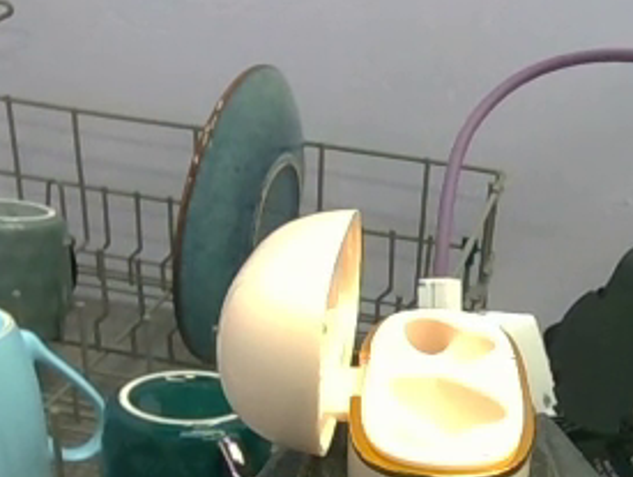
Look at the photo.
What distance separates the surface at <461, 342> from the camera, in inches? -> About 4.9 in from the camera.
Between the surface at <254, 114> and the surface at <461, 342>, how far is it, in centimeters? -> Best guess: 49.1 cm.
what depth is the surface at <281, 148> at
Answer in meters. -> Depth: 0.643 m.
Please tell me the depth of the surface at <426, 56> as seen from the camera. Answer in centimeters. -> It's 73.3 cm away.
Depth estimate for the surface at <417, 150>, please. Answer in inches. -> About 29.9 in.
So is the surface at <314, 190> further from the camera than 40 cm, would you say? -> yes
